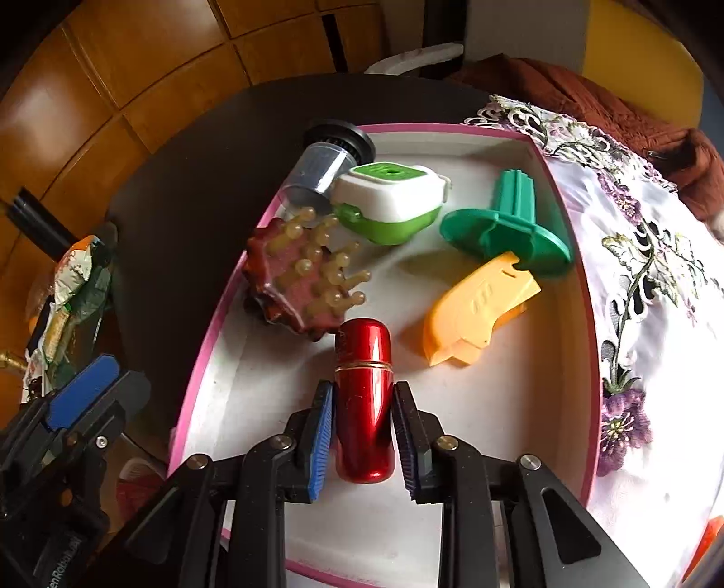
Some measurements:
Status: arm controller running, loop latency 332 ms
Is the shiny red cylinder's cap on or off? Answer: On
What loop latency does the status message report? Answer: 332 ms
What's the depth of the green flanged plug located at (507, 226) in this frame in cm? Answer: 12.0 centimetres
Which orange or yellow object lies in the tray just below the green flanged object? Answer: A yellow-orange curved plastic piece
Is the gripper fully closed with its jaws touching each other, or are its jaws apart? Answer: The gripper's jaws are apart, with a red cylinder between them.
